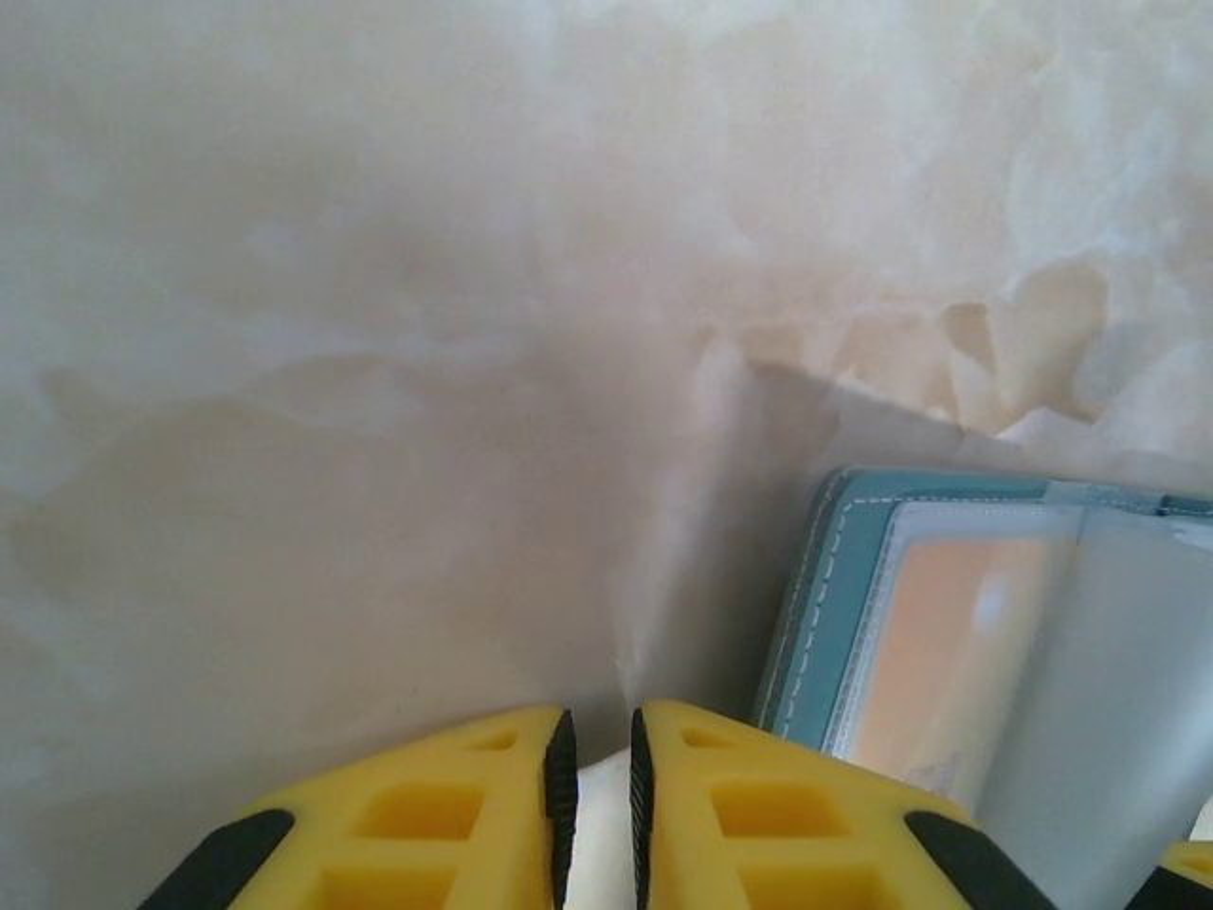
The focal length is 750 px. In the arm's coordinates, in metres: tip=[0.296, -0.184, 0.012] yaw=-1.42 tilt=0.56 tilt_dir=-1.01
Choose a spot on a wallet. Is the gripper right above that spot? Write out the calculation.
Wallet: at (992, 643)
Going straight down, the gripper lands at: (598, 731)
Error right in the image ≈ 0.069 m
Error up in the image ≈ -0.001 m
Image right, in the arm's axes = (cos(yaw), sin(yaw)) = (cos(-1.42), sin(-1.42)) = (0.150, -0.989)
Image up, in the arm's axes = (-sin(yaw), cos(yaw)) = (0.989, 0.150)
Move = error right × image right + error up × image up = 0.069 × (0.150, -0.989) + (-0.001) × (0.989, 0.150) = (0.009, -0.068) m
Goal = tip + move = (0.296, -0.184) + (0.009, -0.068) = (0.305, -0.252) m
Length of the move = √(0.009² + (-0.068)²) = 0.069 m
Lined up (within 0.02 m)? 0.069 ≥ 0.02, so no
